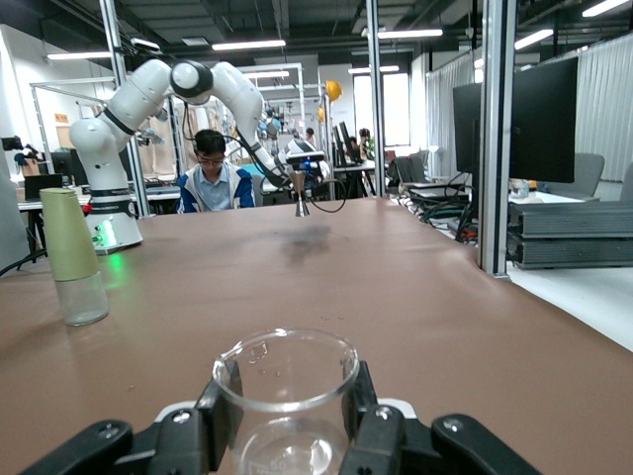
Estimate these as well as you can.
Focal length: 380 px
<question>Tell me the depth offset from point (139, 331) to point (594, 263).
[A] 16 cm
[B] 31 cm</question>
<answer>A</answer>
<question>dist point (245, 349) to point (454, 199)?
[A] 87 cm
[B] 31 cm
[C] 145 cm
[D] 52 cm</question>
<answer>C</answer>
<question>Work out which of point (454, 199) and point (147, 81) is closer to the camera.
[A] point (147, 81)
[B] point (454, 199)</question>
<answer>A</answer>
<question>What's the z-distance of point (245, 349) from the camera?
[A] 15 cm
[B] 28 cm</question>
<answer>A</answer>
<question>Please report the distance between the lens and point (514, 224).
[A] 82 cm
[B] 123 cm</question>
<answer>A</answer>
